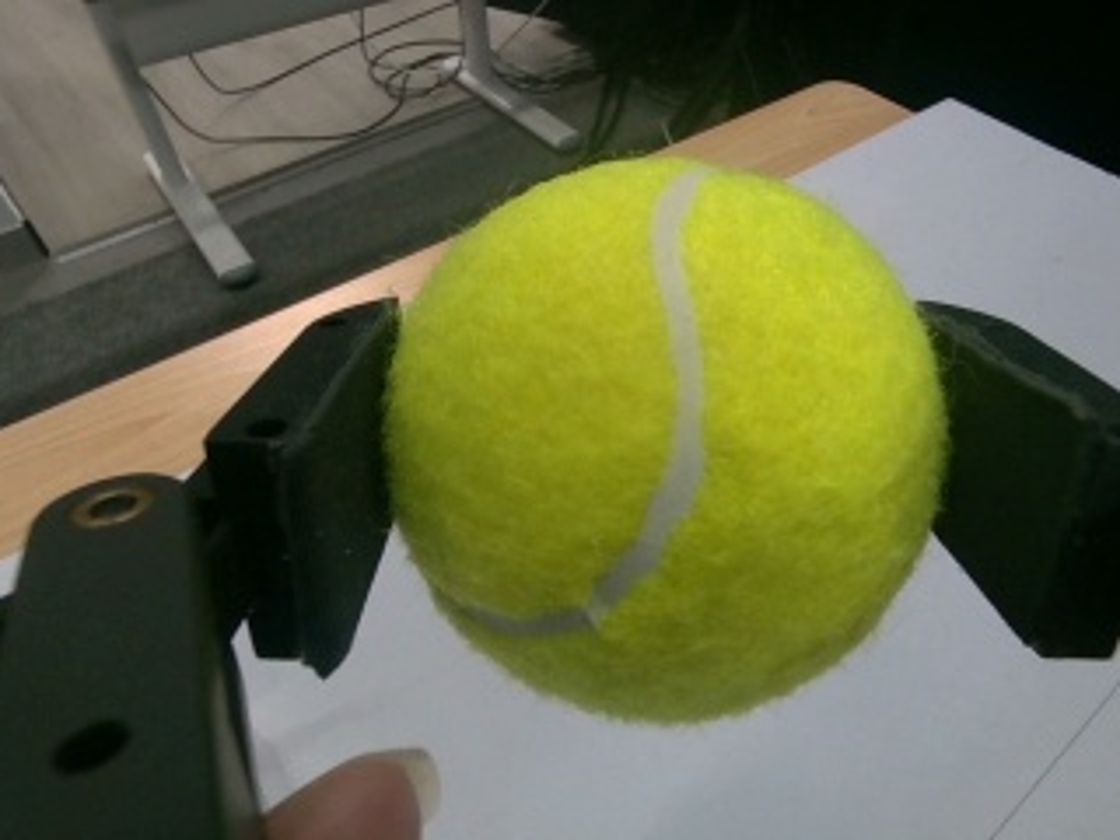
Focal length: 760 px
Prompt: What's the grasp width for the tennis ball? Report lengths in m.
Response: Around 0.068 metres across.

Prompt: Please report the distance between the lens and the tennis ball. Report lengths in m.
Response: That's 0.078 metres.

